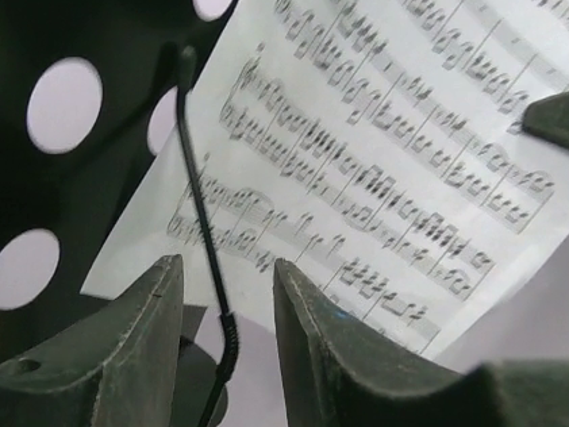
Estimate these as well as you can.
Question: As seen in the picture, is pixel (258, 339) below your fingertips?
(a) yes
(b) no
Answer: (a) yes

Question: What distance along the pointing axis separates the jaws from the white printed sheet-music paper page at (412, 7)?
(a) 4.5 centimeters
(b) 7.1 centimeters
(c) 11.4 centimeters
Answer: (c) 11.4 centimeters

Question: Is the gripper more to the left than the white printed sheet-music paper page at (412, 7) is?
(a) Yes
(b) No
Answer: (a) Yes

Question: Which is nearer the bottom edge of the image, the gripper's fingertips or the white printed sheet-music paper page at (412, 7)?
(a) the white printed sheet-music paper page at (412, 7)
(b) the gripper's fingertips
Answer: (b) the gripper's fingertips

